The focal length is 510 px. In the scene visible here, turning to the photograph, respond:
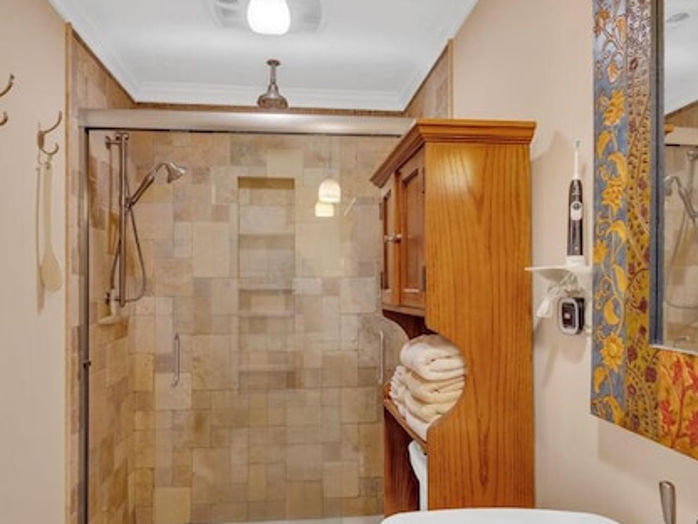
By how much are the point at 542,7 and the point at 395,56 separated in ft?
3.89

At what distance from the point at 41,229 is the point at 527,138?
157 centimetres

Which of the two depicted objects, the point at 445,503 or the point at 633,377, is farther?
the point at 445,503

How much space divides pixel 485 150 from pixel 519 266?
313 mm

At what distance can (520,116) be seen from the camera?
1507mm

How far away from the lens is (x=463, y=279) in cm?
132

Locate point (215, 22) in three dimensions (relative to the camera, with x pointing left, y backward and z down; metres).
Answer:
(0.55, -2.12, -0.98)

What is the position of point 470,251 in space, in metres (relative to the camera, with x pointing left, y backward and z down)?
(-0.31, -1.34, -0.03)

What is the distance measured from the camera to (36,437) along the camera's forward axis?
5.47 ft

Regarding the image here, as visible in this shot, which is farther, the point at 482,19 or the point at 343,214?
the point at 343,214

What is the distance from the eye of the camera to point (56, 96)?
1856 millimetres

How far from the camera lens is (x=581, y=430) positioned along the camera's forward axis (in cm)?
118

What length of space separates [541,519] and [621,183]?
677 millimetres

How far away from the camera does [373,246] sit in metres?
2.61

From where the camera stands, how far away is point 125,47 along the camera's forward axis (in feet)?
7.73

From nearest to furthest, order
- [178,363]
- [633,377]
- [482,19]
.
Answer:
[633,377]
[482,19]
[178,363]

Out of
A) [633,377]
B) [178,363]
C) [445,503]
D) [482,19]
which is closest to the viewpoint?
[633,377]

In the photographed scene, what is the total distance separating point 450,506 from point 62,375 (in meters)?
1.48

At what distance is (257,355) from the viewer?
2.52 m

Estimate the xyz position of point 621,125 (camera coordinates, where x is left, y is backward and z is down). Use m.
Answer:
(-0.52, -1.02, -0.26)

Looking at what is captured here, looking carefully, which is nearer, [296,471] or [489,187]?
[489,187]

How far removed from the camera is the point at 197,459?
2488mm

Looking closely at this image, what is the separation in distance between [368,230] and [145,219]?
1.10 metres
